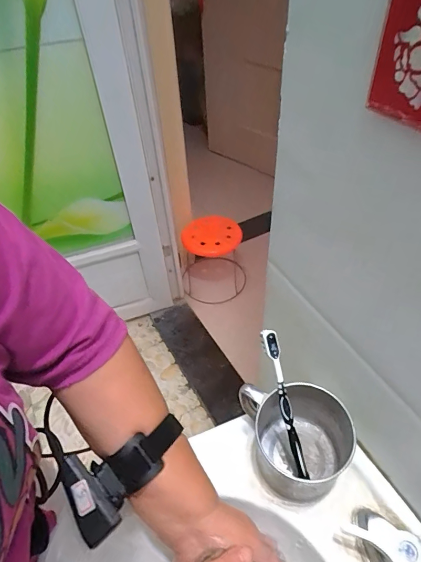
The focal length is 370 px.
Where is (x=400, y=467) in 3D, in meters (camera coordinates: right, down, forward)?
(0.181, 0.177, 0.355)

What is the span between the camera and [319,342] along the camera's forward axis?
15.42 inches

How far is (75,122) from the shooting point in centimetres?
96.7

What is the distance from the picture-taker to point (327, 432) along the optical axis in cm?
41.4

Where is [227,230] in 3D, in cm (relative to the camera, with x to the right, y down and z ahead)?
(6.4, -19.4, 144.0)

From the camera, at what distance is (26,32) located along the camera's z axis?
0.781 m

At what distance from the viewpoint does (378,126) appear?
23.5 cm

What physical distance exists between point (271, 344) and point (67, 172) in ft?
2.886

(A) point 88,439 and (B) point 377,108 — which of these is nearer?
(B) point 377,108

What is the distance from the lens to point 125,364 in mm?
323

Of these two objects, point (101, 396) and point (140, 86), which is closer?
point (101, 396)

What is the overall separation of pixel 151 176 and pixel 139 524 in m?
0.955

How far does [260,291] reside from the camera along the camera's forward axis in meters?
1.583

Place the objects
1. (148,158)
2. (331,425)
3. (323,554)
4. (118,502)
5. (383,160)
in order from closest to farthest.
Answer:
(383,160) → (118,502) → (323,554) → (331,425) → (148,158)

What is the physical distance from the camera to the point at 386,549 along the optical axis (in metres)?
0.307

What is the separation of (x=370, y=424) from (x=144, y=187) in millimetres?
969

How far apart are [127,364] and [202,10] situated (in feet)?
7.236

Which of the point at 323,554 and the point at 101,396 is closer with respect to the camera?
the point at 101,396

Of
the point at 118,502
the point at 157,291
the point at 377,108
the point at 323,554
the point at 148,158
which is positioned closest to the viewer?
the point at 377,108

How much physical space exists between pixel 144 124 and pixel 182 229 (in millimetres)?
460

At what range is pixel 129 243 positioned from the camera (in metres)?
1.247

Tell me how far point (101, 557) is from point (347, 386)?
0.302 m

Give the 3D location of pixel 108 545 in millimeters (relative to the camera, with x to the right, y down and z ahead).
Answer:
(-104, 272, 383)
